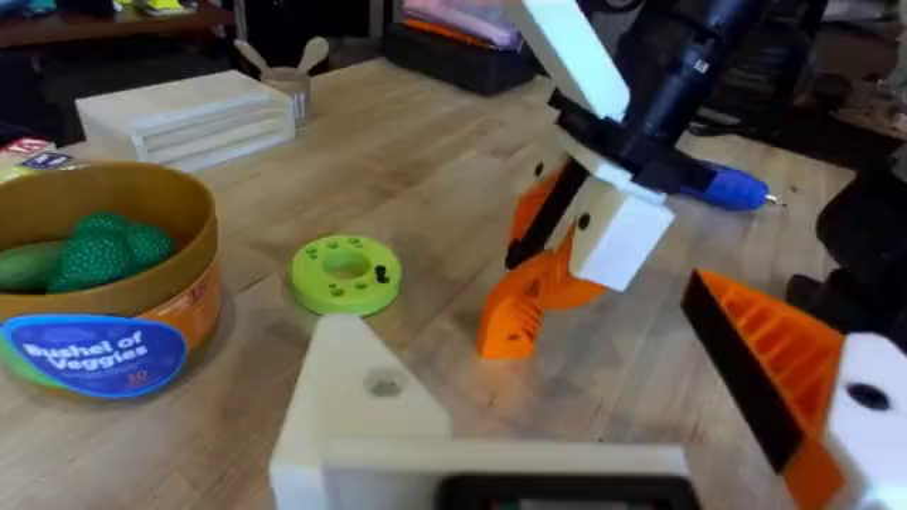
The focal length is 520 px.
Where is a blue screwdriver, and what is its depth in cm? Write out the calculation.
Pixel: (739, 191)
Edges: (728, 208), (740, 170)
Apparent span = √((740 - 728)² + (208 - 170)²) = 40 px
Real span ≈ 4.6 cm
Depth = focal length · real span / apparent span = 520 · 4.6 / 40 = 59.8 cm
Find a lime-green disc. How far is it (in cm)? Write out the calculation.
Pixel: (345, 268)
Edges: (291, 273), (400, 277)
Apparent span = √((400 - 291)² + (277 - 273)²) = 109 px
Real span ≈ 8.5 cm
Depth = focal length · real span / apparent span = 520 · 8.5 / 109 = 40.6 cm
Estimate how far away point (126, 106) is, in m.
0.532
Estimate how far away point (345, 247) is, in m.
0.439
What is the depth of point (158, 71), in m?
2.739
